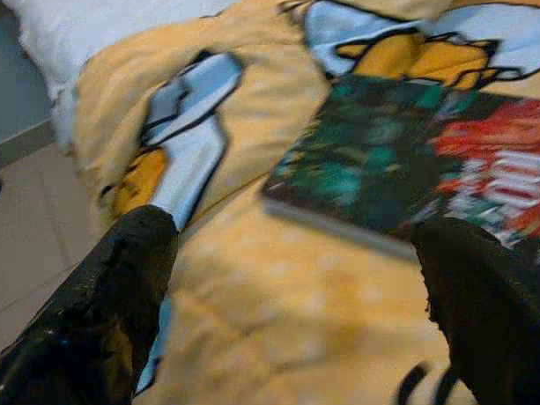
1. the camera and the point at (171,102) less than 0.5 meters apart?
Yes.
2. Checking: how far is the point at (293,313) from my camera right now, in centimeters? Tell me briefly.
Relative to the camera, the point at (293,313) sits at a depth of 18.4 centimeters.
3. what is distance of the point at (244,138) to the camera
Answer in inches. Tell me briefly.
From the lens, the point at (244,138) is about 9.8 inches away.
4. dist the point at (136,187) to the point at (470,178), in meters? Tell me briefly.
The Euclidean distance from the point at (136,187) to the point at (470,178) measures 0.230 meters.
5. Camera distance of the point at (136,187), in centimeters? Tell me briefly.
The z-distance from the camera to the point at (136,187) is 27.8 centimeters.
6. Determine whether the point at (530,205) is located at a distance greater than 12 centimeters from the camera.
Yes.
